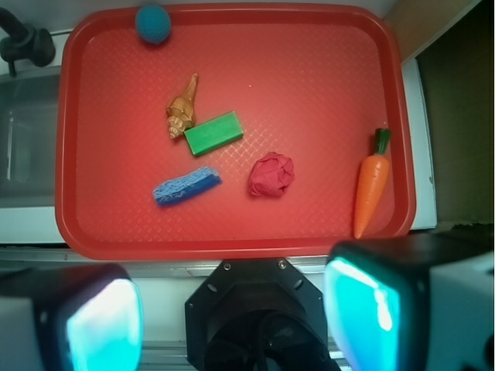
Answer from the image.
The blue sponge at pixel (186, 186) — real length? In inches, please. My estimate is 3 in.
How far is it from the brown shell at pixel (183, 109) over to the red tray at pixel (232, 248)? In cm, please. Best guess: 16 cm.
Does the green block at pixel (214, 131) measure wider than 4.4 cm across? No.
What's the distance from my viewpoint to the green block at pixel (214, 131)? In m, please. Looks like 0.28 m.
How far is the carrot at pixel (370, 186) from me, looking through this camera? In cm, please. 27 cm, roughly.
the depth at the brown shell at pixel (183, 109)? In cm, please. Close to 27 cm.
